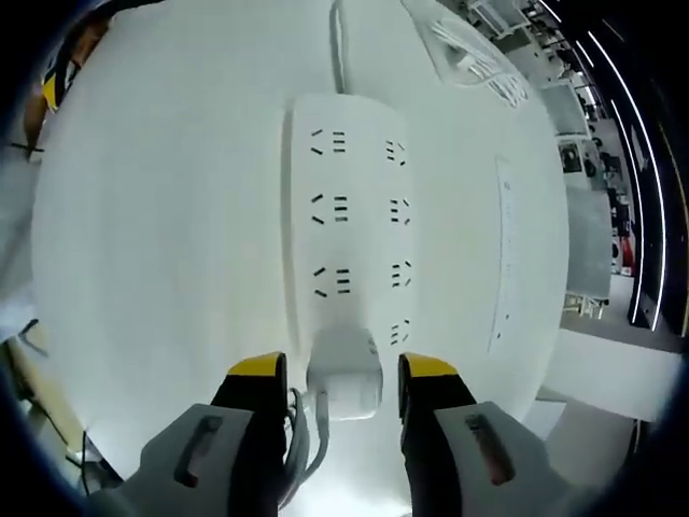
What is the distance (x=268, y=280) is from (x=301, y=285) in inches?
1.05

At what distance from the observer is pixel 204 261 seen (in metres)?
0.133

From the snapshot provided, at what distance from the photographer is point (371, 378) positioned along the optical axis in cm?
9.1

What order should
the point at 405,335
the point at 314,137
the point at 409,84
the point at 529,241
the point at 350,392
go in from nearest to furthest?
the point at 350,392
the point at 314,137
the point at 405,335
the point at 409,84
the point at 529,241

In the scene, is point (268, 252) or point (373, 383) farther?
point (268, 252)

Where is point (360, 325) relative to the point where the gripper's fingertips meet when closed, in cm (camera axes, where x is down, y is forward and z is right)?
(-1.1, 1.7, 0.0)

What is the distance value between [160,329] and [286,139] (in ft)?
0.552

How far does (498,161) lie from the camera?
0.255 metres

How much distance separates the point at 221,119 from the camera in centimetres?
12.7

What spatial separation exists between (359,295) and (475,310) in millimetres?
187

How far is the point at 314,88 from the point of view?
0.498 ft

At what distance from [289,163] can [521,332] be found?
18.47 inches

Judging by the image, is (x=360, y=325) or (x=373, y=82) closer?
(x=360, y=325)

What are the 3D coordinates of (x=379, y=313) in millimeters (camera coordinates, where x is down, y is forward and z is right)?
(38, 151, 25)

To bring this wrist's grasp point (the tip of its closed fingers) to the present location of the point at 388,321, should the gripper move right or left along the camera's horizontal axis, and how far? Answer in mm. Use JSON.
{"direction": "right", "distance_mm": 20}

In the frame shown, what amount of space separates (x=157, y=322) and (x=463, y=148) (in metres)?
0.344

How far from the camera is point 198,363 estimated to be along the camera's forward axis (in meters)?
0.133

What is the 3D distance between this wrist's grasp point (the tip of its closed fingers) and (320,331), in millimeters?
30

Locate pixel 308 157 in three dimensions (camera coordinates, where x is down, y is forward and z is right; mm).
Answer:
(-64, 134, -22)

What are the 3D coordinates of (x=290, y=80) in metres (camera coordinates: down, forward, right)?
(-0.147, 0.143, -0.044)

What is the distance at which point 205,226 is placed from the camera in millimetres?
132

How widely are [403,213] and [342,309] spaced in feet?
0.257

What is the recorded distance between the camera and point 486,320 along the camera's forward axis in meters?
0.257

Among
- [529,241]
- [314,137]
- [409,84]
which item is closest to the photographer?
[314,137]

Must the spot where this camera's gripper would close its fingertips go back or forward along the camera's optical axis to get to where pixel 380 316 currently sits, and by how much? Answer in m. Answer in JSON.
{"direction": "forward", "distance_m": 0.024}

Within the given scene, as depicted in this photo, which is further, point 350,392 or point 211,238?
point 211,238

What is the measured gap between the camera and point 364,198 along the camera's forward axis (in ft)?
0.463
